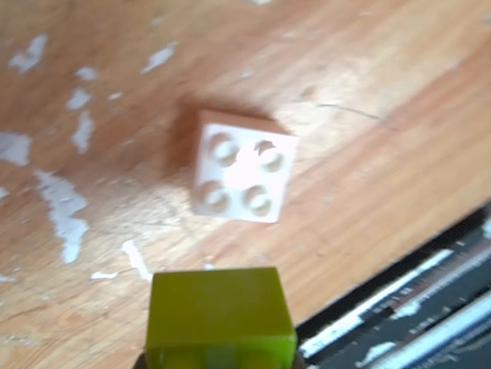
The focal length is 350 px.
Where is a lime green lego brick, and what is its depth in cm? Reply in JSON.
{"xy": [219, 327], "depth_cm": 7.6}
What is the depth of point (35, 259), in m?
0.14
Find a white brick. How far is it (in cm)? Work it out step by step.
Location: (243, 169)
Edge pixels: (195, 161), (290, 174)
Size in pixels = sqrt((290 - 195)**2 + (174 - 161)**2) = 96 px
Real size ~ 3.4 cm
Depth = focal length * real size / size in pixels = 350 * 3.4 / 96 = 12.4 cm
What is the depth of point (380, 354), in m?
0.20
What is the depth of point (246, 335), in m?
0.07
